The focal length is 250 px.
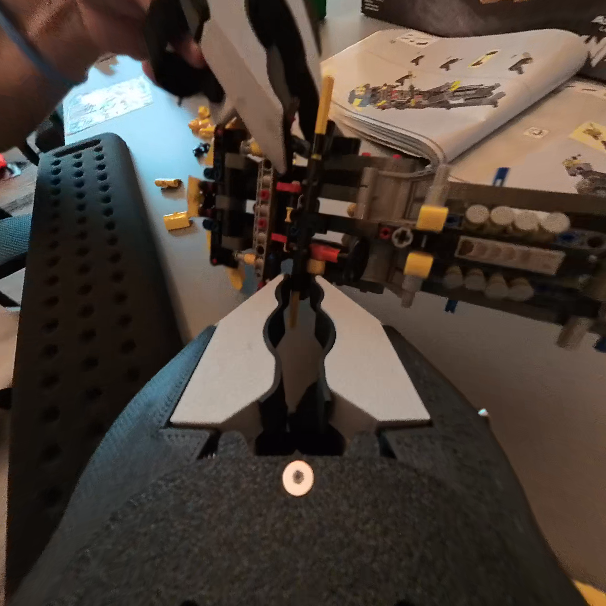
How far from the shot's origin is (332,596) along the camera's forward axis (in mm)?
37

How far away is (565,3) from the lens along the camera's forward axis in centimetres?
24.4

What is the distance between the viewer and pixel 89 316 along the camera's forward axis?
18.9 centimetres

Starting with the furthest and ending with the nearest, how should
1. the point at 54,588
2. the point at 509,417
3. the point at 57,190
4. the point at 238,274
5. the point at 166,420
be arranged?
the point at 57,190
the point at 238,274
the point at 509,417
the point at 166,420
the point at 54,588

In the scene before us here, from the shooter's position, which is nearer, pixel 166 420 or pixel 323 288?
pixel 166 420

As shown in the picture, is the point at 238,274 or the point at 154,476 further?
the point at 238,274

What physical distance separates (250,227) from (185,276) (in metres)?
0.09

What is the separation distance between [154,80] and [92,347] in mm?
177

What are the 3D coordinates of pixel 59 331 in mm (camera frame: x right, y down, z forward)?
(-177, 21, 185)

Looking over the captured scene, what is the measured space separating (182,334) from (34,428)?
0.10 meters

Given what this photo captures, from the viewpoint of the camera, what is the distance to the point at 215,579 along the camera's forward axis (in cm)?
3.8

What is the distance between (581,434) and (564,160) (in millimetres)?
216

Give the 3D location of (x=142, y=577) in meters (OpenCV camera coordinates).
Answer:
(-0.024, 0.042, 0.039)

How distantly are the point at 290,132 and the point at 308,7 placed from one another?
9.0cm

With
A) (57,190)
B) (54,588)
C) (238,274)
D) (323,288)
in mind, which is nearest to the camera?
(54,588)

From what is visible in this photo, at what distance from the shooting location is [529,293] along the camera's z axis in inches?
3.74

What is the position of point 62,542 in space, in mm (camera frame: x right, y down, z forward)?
(-42, 42, 45)

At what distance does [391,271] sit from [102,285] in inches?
8.47

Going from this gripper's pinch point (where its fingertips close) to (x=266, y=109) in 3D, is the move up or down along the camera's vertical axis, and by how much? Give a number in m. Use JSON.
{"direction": "up", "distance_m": 0.077}

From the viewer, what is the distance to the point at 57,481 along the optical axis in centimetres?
13.9

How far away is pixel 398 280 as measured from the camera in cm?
12.0

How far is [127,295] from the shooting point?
0.19 m

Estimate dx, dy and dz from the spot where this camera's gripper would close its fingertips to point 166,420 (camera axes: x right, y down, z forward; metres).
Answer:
(-0.034, 0.045, -0.088)

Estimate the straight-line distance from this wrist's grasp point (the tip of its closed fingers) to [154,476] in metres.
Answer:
0.12

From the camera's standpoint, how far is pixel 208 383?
2.90 inches

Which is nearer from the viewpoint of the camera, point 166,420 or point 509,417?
point 166,420

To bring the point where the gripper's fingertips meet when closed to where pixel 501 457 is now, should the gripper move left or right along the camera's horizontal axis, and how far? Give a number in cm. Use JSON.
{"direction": "right", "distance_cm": 4.5}
